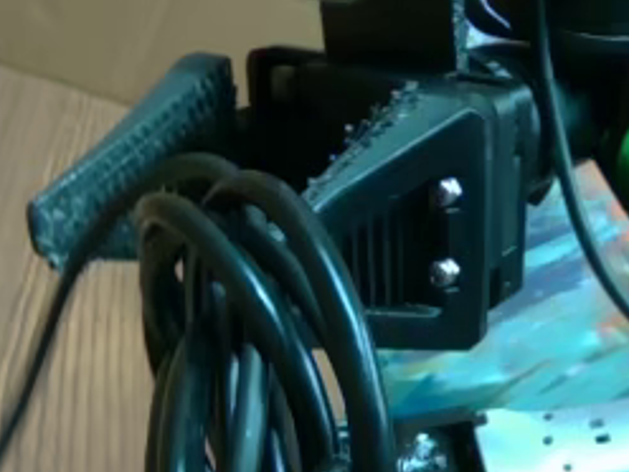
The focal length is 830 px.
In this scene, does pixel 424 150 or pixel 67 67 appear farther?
pixel 67 67

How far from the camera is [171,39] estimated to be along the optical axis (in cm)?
85.9

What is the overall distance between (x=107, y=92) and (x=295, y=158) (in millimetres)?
670

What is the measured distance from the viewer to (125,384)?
60.9 centimetres

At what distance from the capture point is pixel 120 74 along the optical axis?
877 mm

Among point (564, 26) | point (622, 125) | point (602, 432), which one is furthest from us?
point (602, 432)

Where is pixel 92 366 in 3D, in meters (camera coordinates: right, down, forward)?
(-0.157, 0.093, 0.609)

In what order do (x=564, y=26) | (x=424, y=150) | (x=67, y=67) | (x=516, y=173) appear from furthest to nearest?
1. (x=67, y=67)
2. (x=564, y=26)
3. (x=516, y=173)
4. (x=424, y=150)

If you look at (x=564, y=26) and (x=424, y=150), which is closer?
(x=424, y=150)

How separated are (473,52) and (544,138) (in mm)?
38

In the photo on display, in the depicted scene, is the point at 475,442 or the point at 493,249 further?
the point at 475,442

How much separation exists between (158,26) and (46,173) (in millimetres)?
200

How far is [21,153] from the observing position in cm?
76.0

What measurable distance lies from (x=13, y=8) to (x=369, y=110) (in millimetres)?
688

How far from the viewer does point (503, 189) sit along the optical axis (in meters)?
0.205

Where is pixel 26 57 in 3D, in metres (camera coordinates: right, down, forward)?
(-0.288, -0.181, 0.854)

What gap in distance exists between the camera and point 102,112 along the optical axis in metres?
0.870

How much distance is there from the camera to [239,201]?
4.54 inches

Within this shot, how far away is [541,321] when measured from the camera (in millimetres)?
1206

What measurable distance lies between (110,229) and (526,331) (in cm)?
106.4

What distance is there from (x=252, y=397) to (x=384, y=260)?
0.304ft

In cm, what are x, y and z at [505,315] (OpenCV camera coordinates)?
(28.1, 11.6, 118.8)

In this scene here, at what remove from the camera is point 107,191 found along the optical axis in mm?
228
